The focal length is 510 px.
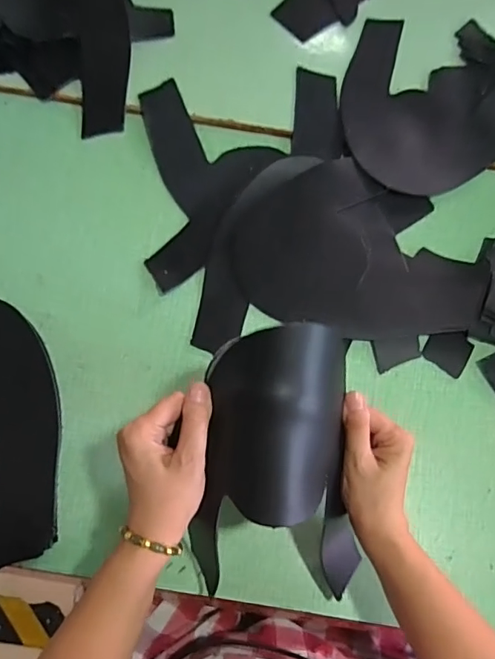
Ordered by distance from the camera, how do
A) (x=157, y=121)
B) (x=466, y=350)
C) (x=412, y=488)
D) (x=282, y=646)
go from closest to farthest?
(x=282, y=646) → (x=412, y=488) → (x=466, y=350) → (x=157, y=121)

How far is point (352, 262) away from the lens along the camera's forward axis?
0.57 metres

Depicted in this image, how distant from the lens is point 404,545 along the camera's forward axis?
1.231ft

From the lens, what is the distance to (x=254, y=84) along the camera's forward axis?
2.181 feet

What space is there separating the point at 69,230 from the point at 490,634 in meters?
0.55

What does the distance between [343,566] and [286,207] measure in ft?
1.25

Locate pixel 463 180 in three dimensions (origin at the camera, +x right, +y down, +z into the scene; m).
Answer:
(0.250, -0.166, 0.623)

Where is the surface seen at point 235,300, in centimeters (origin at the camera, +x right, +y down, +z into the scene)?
(-1.3, -2.6, 55.7)

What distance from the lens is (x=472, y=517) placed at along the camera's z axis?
0.47 metres

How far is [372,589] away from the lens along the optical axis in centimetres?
43.5

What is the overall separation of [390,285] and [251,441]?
283mm

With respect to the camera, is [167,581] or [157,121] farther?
[157,121]

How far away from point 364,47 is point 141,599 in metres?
0.69

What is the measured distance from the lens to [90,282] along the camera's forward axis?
557mm

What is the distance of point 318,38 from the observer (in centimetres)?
69.7

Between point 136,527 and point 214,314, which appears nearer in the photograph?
point 136,527

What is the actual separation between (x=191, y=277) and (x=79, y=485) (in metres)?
0.25

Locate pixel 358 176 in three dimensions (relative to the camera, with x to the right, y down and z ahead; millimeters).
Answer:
(126, -167, 611)

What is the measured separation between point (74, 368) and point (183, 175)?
10.12 inches

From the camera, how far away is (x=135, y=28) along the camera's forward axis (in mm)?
678

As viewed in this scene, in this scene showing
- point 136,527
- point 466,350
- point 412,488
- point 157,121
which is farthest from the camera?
point 157,121

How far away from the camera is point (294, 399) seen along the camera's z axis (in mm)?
364
